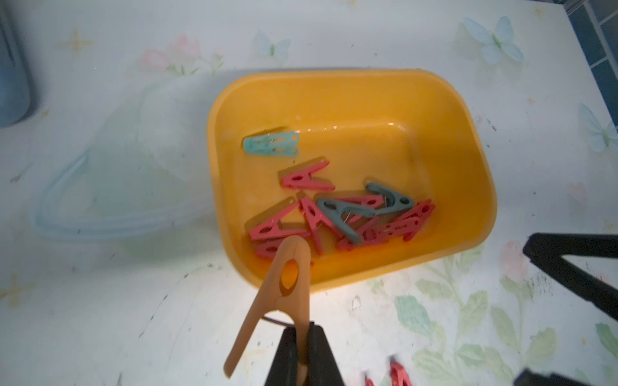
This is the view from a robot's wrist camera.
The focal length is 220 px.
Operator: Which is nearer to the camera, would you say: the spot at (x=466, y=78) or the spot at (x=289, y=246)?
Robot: The spot at (x=289, y=246)
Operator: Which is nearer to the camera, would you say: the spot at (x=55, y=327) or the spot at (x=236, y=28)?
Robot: The spot at (x=55, y=327)
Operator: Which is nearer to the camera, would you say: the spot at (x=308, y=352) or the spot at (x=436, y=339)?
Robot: The spot at (x=308, y=352)
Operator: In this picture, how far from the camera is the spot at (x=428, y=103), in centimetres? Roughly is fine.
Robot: 23 cm
